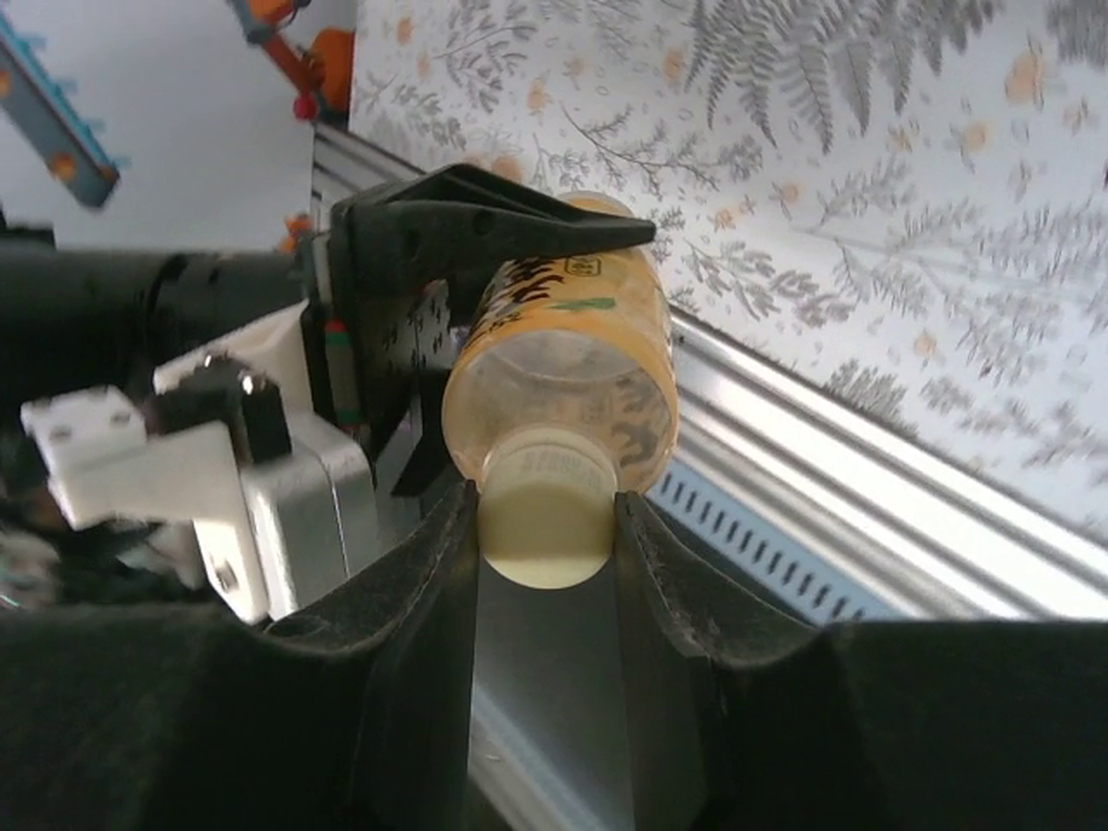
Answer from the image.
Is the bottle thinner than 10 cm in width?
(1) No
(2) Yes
2
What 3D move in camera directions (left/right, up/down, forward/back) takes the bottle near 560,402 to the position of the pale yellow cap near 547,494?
0.3 cm left, 1.9 cm down, 3.7 cm back.
